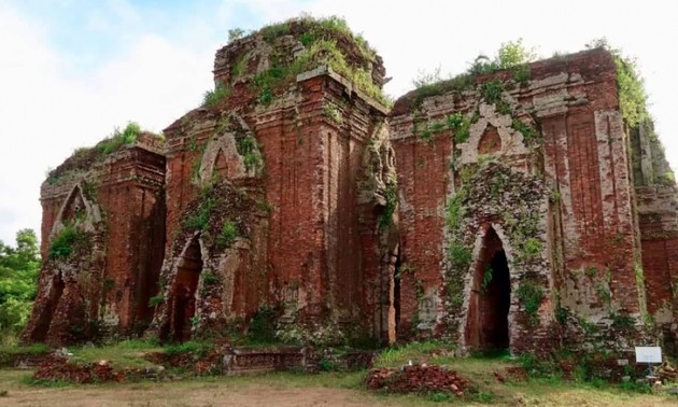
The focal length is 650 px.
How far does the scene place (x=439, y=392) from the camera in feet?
30.7

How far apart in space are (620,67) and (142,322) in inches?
545

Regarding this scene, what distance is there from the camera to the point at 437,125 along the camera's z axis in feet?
47.8

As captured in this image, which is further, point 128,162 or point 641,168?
point 128,162

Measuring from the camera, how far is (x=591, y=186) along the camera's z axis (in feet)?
41.4

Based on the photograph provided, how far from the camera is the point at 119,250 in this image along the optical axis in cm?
1898

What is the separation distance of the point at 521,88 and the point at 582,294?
4.45m

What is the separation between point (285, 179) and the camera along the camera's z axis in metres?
15.5

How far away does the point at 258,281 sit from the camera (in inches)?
593

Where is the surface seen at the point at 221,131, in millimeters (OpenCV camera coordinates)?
(-3017, -1832, 16656)

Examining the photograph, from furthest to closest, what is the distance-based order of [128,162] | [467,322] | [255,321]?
1. [128,162]
2. [255,321]
3. [467,322]

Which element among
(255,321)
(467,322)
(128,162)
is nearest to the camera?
(467,322)

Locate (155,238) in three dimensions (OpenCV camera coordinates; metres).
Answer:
(-5.55, 1.06, 19.69)

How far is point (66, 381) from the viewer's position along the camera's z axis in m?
11.8

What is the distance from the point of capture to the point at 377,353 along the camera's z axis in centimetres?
1384

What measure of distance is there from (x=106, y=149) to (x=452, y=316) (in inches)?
509

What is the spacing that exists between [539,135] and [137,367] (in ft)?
30.3

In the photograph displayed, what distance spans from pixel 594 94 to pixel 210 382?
364 inches

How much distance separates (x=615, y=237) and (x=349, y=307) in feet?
19.8

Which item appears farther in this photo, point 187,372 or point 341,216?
point 341,216

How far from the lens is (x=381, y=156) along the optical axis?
54.9 ft

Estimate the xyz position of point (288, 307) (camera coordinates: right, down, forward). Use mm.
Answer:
(-1130, 2346, 14695)
